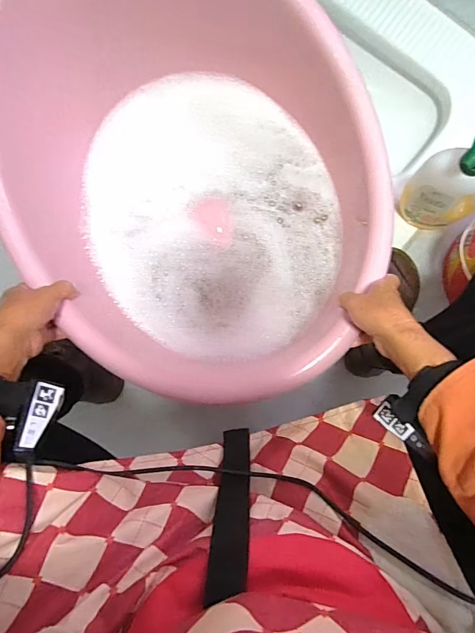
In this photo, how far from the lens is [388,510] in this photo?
35.9cm

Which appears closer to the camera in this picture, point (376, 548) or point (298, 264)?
point (376, 548)

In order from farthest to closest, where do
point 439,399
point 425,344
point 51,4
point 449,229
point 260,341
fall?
point 449,229, point 260,341, point 51,4, point 425,344, point 439,399

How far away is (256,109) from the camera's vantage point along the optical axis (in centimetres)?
63.3

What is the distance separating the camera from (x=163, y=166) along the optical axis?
0.65 meters

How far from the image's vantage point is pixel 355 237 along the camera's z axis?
1.927 ft

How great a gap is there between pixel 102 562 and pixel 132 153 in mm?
544

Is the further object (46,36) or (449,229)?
(449,229)

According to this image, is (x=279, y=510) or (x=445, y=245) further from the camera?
(x=445, y=245)

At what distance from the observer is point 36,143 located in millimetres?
517

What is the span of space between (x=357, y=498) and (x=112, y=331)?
1.242 ft

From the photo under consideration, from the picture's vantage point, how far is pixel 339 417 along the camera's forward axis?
46.4cm

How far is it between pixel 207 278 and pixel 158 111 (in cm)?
26.4

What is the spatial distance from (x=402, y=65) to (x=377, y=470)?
2.631ft

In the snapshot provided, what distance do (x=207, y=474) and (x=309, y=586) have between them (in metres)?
0.20

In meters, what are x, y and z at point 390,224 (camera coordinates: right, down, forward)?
(0.181, -0.107, 0.469)

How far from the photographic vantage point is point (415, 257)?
759 millimetres

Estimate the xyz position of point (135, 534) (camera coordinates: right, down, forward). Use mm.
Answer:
(-89, 194, 364)

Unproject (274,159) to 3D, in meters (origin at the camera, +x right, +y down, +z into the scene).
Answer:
(0.061, -0.240, 0.636)

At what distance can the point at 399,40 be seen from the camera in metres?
0.80

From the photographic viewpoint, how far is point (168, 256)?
637mm

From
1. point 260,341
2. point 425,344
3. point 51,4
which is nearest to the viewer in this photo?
point 425,344

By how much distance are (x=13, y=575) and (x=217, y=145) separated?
0.58 metres
